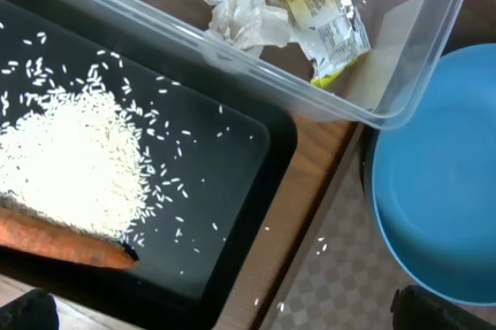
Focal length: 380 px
Operator: Give me the depth of the black tray at (167, 300). Measure in mm.
Robot: 304 mm
Operator: Based on this wrist cam shot, is the black tray at (167, 300) left of where the TCP is now? Return a boolean.
Robot: True
